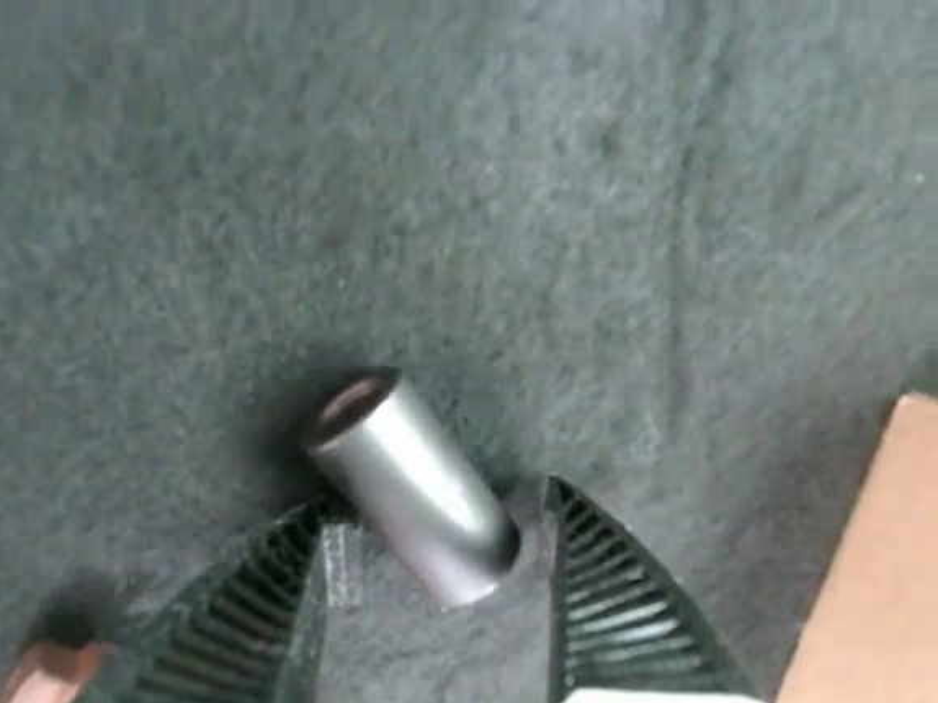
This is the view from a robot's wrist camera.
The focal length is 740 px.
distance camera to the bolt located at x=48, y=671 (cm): 11.9
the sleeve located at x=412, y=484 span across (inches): 0.8
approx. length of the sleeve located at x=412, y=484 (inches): 1.6
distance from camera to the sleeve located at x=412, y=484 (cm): 11.4
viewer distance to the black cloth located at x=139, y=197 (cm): 11.3
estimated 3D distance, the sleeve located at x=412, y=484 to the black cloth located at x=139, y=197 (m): 0.060
